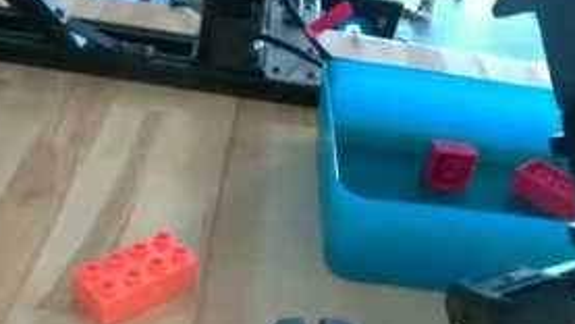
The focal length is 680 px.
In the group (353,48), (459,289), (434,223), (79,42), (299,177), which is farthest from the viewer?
(353,48)

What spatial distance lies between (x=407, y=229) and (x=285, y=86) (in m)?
0.244

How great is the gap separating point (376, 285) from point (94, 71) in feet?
1.058

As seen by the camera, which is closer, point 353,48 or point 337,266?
point 337,266

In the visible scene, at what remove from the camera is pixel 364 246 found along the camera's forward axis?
0.400 metres

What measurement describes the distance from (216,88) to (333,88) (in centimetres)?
11.4

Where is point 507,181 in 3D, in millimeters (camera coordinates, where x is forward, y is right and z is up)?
(545, 174, -17)

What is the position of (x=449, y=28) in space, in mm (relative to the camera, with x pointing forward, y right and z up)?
(3060, 701, 574)

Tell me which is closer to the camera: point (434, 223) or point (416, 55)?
point (434, 223)

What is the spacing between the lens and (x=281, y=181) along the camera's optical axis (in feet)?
1.642

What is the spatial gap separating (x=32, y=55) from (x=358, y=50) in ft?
1.058

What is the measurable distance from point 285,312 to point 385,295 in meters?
0.067

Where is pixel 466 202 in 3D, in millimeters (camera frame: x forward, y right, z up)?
(513, 133, -31)

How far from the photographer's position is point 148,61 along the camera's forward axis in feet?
1.943

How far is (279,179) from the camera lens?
503 millimetres

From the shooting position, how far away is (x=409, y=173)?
1.762 ft

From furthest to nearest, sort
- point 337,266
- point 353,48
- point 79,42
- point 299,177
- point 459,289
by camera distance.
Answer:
point 353,48, point 79,42, point 299,177, point 337,266, point 459,289

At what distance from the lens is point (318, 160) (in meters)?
0.514

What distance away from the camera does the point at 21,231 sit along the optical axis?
1.338 feet

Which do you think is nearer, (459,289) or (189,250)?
(459,289)

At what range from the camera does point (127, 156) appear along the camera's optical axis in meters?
0.496

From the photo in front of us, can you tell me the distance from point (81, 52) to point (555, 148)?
419 millimetres

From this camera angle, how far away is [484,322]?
25.6 cm
